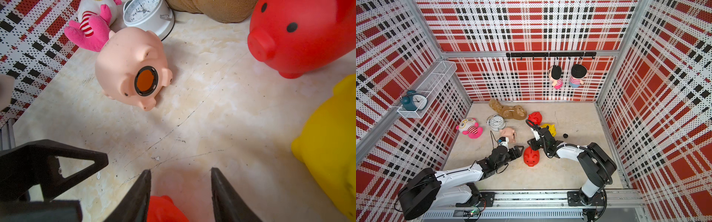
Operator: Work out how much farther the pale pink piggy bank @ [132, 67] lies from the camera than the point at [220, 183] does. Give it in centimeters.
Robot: 9 centimeters behind.
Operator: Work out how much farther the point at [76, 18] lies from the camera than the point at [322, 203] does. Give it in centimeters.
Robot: 34 centimeters behind.
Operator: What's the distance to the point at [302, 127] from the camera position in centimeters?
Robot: Somewhere near 15 centimeters.
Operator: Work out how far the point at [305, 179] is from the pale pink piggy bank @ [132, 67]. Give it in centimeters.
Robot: It comes to 23 centimeters.
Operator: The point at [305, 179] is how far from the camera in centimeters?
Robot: About 13 centimeters.
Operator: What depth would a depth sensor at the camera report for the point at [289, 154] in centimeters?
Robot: About 14 centimeters.
